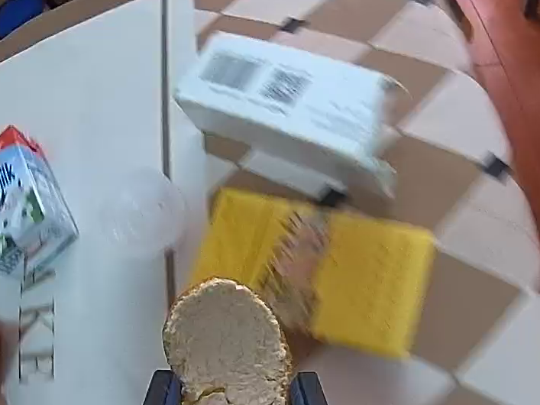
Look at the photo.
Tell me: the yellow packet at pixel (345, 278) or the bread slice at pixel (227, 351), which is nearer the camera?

the bread slice

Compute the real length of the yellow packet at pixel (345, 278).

3.9 in

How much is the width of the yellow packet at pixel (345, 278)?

2.1 in

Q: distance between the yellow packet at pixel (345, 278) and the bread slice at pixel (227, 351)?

3.2 in

